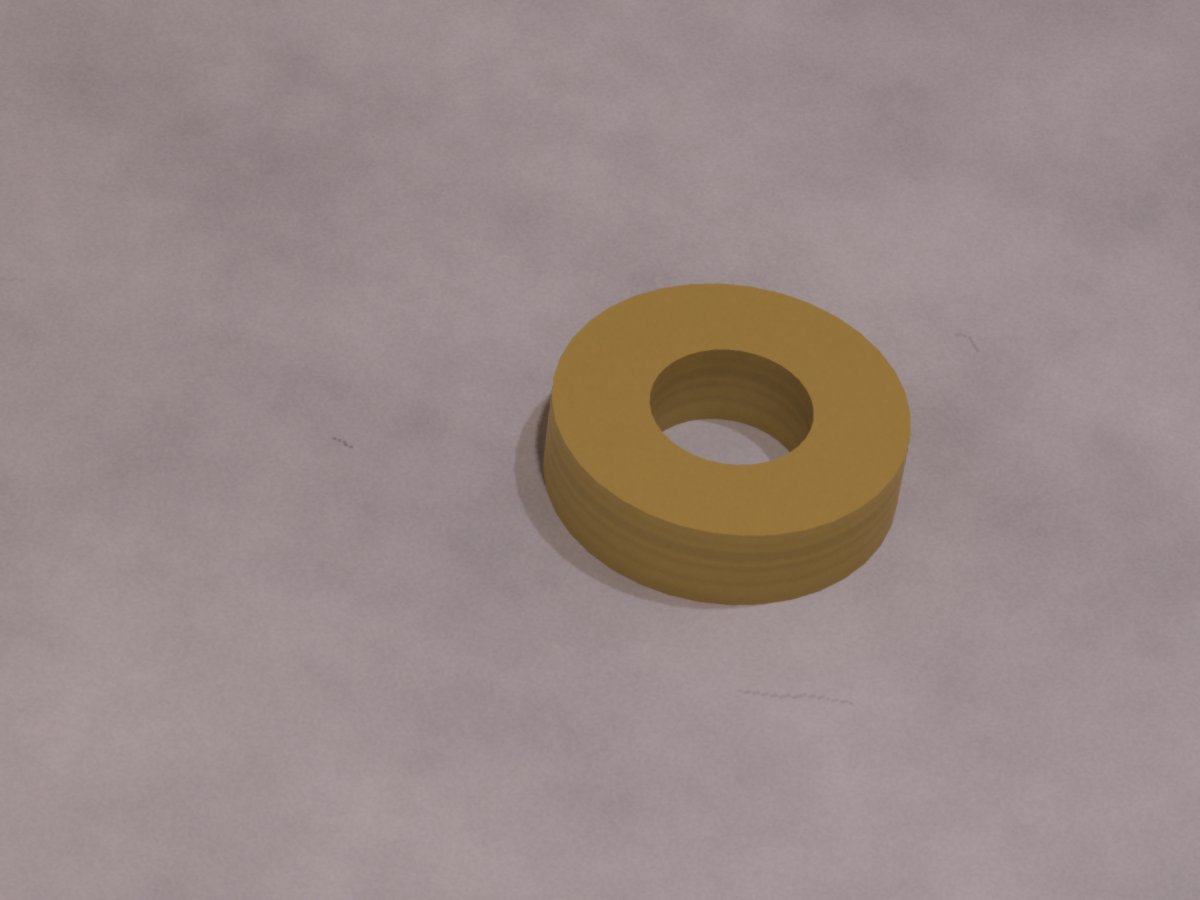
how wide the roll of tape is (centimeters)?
Approximately 6.9 cm.
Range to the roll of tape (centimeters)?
Estimated at 98.0 cm.
